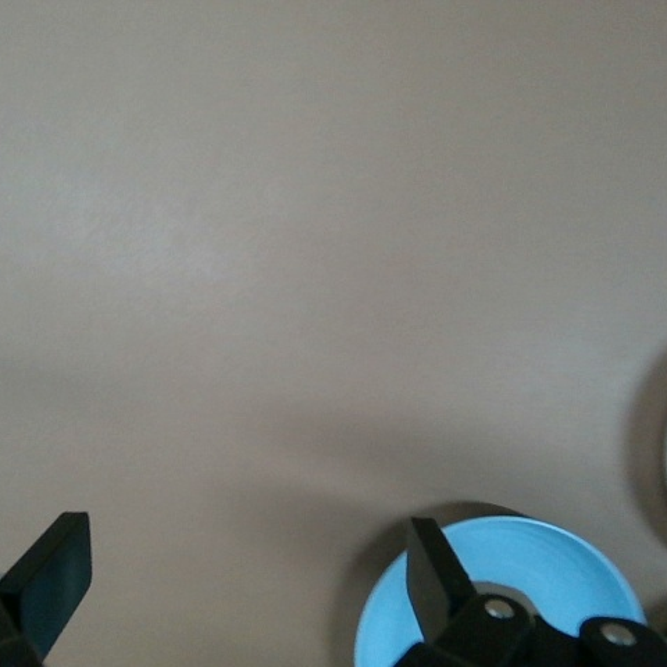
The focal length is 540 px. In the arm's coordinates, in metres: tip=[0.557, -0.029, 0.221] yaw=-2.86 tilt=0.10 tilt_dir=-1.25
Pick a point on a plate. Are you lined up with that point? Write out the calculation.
Plate: pixel (571, 582)
Where the gripper would land: (271, 429)
Gap right in the image ≈ 0.209 m
Gap up in the image ≈ -0.113 m
Image right, in the arm's axes = (cos(yaw), sin(yaw)) = (cos(-2.86), sin(-2.86)) = (-0.961, -0.278)
Image up, in the arm's axes = (-sin(yaw), cos(yaw)) = (0.278, -0.961)
Move = gap right * image right + gap up * image up = 0.209 * (-0.961, -0.278) + (-0.113) * (0.278, -0.961) = (-0.232, 0.050) m
Goal = tip + move = (0.557, -0.029) + (-0.232, 0.050) = (0.325, 0.021) m
Distance to move = sqrt((-0.232)^2 + 0.050^2) = 0.237 m
Lined up (within 0.02 m)? 0.237 >= 0.02, so no
